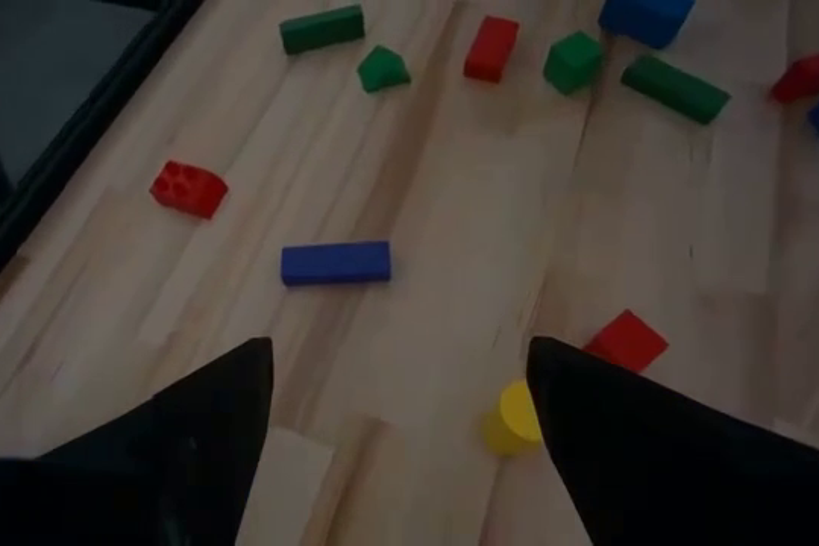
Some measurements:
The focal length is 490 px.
**Looking at this photo, is the yellow block @ (x=511, y=417) or the red block @ (x=625, y=340) farther from where the picture was taken?**
the red block

**What's the physical length of the blue bar @ (x=335, y=261), in inches?**
3.0 inches

**distance camera the blue bar @ (x=335, y=261)
Report lengths in inches.**
13.2 inches

**Grasp planning: width of the blue bar @ (x=335, y=261), in inches?**
1.1 inches

**Estimate, in the real 3D scene, the distance from the blue bar @ (x=335, y=261) to the yellow block @ (x=511, y=417). Report lengths in inches.**
6.0 inches

